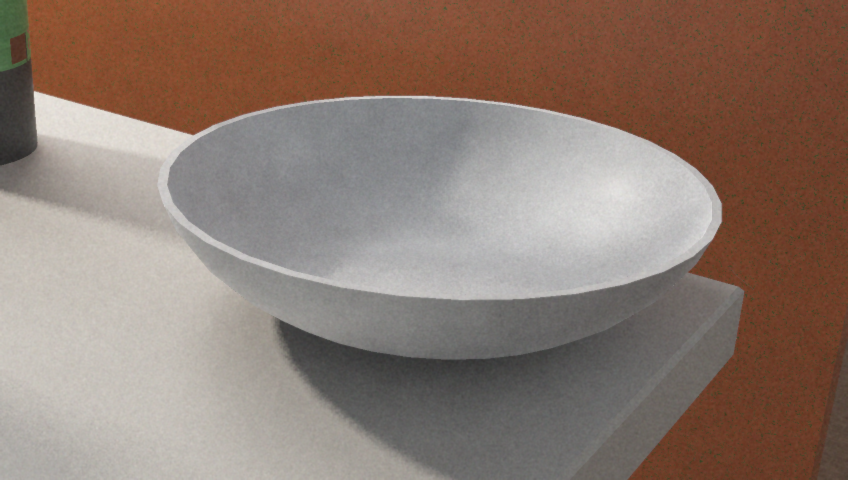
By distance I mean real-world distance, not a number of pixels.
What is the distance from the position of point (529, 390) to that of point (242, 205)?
0.431ft

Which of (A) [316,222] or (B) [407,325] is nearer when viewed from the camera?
(B) [407,325]

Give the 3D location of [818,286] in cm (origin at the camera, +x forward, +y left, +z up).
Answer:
(59.0, -19.1, -2.3)

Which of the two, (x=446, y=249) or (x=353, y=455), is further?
(x=446, y=249)

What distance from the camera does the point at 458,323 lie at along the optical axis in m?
0.326

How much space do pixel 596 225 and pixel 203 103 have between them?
1.274ft

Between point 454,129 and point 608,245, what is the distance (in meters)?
0.086

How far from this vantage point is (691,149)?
603mm

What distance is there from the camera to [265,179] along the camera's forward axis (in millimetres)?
449

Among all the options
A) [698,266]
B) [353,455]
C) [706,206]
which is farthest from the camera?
[698,266]

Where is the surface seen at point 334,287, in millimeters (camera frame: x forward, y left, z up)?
(323, 24, -13)

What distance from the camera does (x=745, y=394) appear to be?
0.629 m

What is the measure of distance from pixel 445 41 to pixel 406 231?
0.740 feet

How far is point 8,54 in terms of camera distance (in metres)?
0.501

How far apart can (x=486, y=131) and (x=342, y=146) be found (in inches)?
2.26

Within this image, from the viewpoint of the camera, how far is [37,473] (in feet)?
1.026

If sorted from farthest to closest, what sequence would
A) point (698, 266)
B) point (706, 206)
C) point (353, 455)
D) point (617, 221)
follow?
point (698, 266) → point (617, 221) → point (706, 206) → point (353, 455)

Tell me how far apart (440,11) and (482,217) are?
221mm

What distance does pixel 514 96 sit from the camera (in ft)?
2.121

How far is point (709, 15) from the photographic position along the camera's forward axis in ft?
1.892

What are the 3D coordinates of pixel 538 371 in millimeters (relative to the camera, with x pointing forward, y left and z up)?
(375, -35, -40)

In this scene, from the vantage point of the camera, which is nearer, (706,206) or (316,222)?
(706,206)

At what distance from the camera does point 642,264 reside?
0.411 metres
